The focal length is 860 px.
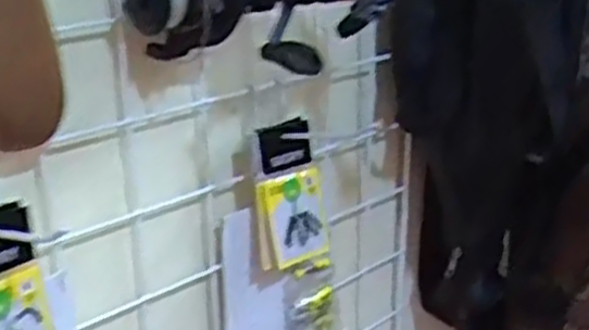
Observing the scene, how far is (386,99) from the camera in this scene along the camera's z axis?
0.679 meters

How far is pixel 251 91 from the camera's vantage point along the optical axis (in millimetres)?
572

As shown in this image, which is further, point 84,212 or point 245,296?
point 245,296

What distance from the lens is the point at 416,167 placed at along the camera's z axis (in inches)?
28.00

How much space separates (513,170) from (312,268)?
0.167m

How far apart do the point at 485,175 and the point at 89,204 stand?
1.020 ft

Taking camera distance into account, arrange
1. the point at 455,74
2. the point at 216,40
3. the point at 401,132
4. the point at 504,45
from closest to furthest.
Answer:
the point at 216,40
the point at 504,45
the point at 455,74
the point at 401,132

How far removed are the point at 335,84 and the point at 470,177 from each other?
13.0cm

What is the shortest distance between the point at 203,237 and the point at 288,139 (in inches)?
3.44

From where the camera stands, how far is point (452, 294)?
0.742 m

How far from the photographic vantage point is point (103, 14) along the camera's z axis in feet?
1.613

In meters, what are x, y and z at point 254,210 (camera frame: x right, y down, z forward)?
(-0.027, 0.030, 0.577)

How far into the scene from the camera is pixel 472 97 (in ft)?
2.054

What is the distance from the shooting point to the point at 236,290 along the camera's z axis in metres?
0.594

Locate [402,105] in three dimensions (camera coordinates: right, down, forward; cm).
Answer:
(8.6, -4.7, 68.8)

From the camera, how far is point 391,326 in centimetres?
78.0

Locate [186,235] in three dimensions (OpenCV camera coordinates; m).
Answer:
(-0.072, 0.047, 0.569)

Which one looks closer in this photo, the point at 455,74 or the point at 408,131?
the point at 455,74

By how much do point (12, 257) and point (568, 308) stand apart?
48.0cm

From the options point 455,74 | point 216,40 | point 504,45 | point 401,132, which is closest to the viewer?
point 216,40

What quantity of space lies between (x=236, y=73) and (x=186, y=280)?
0.468ft

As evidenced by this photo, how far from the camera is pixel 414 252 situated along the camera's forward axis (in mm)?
761
